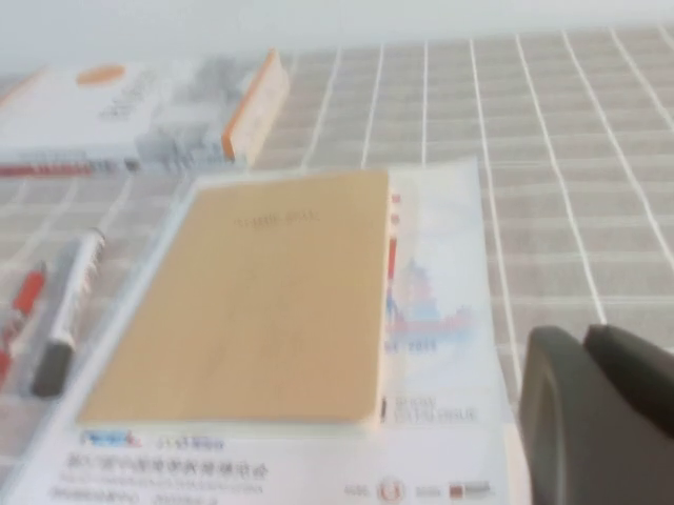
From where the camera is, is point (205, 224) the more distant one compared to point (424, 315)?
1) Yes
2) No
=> 1
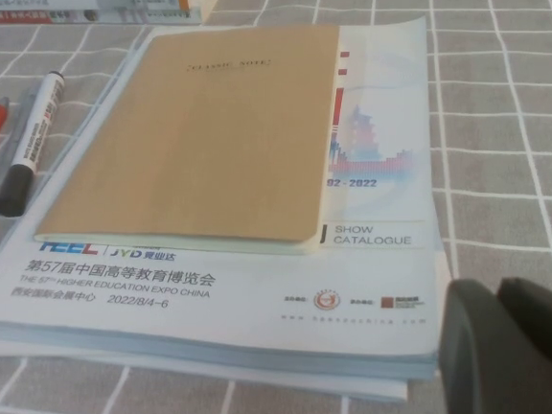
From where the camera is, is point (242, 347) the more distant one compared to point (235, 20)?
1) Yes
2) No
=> 2
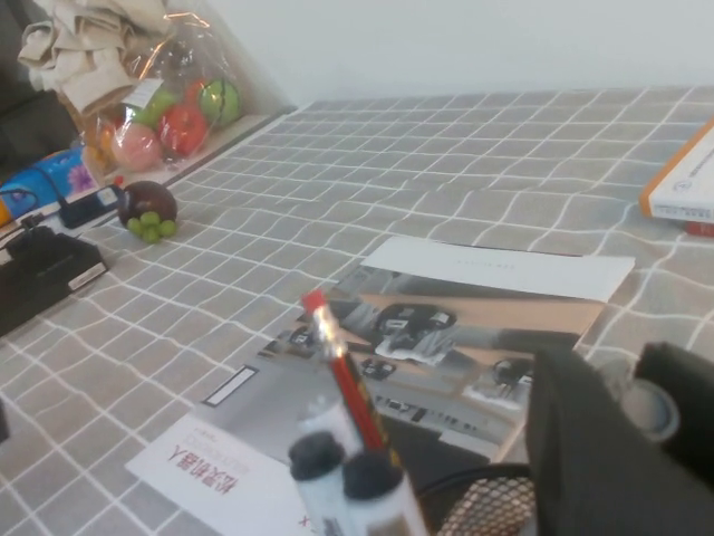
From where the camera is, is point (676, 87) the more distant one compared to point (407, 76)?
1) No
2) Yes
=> 1
